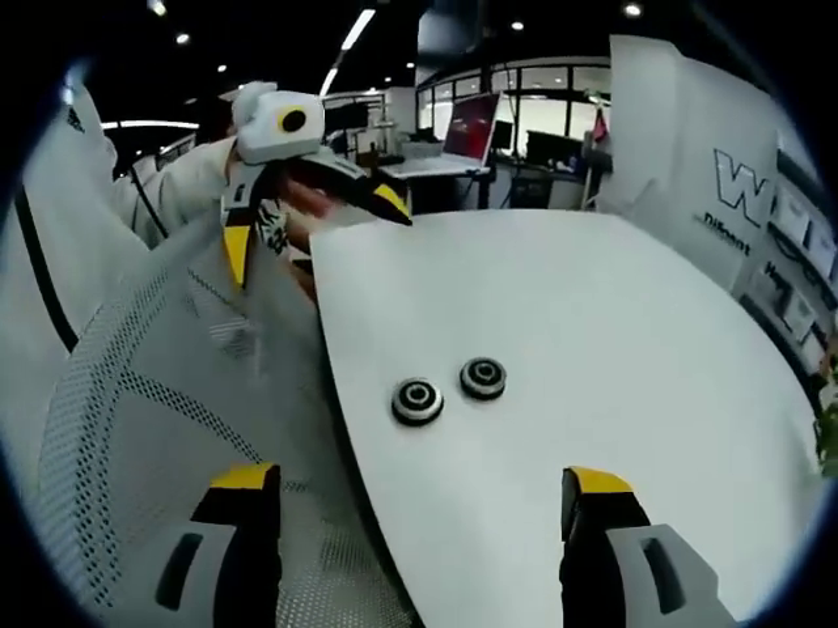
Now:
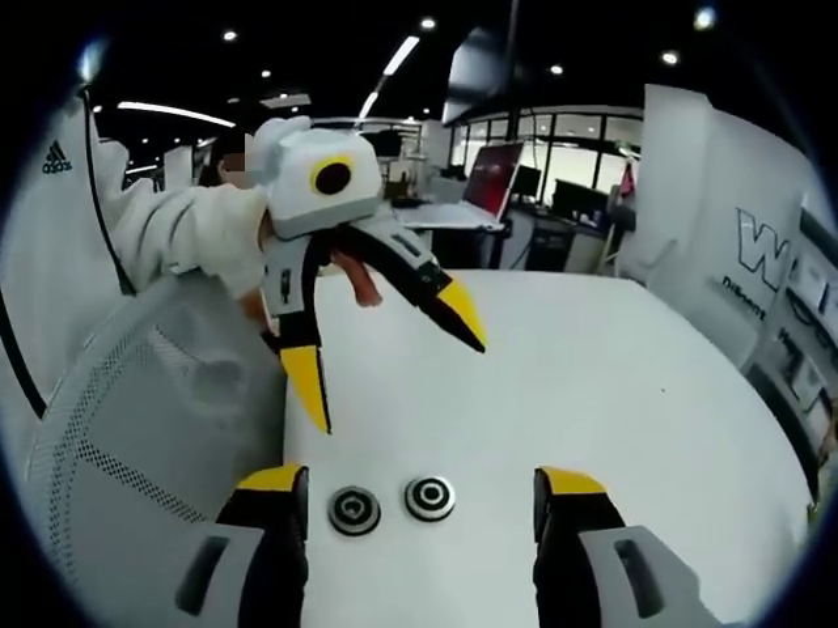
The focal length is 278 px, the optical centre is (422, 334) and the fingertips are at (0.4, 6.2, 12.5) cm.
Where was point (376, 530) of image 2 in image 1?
[440, 416]
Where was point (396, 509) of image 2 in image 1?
[454, 392]
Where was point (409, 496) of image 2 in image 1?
[464, 376]
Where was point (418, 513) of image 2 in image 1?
[475, 390]
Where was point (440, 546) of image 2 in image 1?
[497, 426]
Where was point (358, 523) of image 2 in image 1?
[424, 409]
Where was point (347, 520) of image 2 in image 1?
[414, 406]
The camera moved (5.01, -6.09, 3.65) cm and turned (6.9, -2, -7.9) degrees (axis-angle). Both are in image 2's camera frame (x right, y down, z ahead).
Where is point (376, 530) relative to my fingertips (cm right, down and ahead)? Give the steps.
Same point in image 1: (440, 416)
Lens distortion: too large to triangulate
Depth ≈ 18.8 cm
Right of the camera ≈ -3.8 cm
Down from the camera ≈ 16.3 cm
From the fingertips = (right, down, depth) - fingertips = (-3.8, 16.3, 18.8) - (0.4, 6.2, 12.5) = (-4.2, 10.1, 6.3) cm
If I closed now, would that point be between the fingertips? no
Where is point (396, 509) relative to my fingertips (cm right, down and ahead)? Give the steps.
Same point in image 1: (454, 392)
Lens distortion: too large to triangulate
Depth ≈ 20.6 cm
Right of the camera ≈ -2.3 cm
Down from the camera ≈ 15.1 cm
From the fingertips = (right, down, depth) - fingertips = (-2.3, 15.1, 20.6) - (0.4, 6.2, 12.5) = (-2.7, 8.9, 8.1) cm
If I closed now, would that point be between the fingertips? no
